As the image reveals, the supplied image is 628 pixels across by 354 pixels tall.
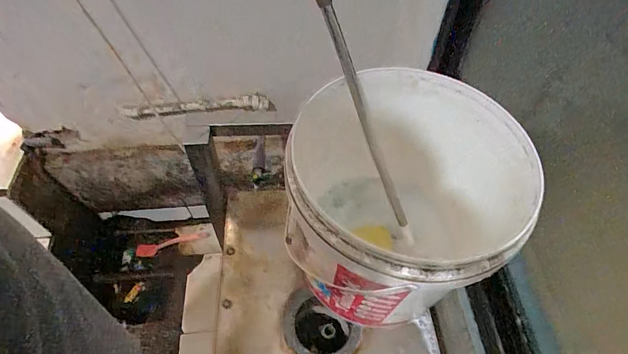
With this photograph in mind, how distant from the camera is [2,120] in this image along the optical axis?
1.052m

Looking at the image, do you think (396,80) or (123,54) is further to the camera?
(123,54)

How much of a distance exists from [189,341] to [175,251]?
1.315 ft

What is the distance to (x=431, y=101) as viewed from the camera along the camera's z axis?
54.6 cm

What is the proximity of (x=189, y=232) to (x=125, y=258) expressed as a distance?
11.95 inches

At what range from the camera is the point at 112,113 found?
1.041 m

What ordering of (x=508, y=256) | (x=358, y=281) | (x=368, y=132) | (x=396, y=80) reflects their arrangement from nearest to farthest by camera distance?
(x=508, y=256), (x=358, y=281), (x=396, y=80), (x=368, y=132)

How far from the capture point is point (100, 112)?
1.040 metres

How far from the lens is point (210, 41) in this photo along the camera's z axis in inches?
27.70

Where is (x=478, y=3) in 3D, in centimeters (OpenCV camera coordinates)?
(28.3, -29.6, 63.0)

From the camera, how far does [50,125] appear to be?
3.567ft

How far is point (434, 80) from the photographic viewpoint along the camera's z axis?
0.524 meters

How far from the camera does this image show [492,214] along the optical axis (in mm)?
544

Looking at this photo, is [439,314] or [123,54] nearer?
[439,314]

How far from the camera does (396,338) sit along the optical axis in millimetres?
614

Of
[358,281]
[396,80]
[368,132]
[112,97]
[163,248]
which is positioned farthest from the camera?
[163,248]

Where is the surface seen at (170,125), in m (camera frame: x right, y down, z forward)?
(-0.405, -0.145, 1.038)

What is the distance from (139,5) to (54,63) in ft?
1.165

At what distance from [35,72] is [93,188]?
461 millimetres

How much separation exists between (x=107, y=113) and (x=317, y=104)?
769 millimetres

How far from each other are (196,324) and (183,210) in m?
0.449

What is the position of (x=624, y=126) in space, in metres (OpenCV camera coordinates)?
(0.382, -0.062, 0.452)
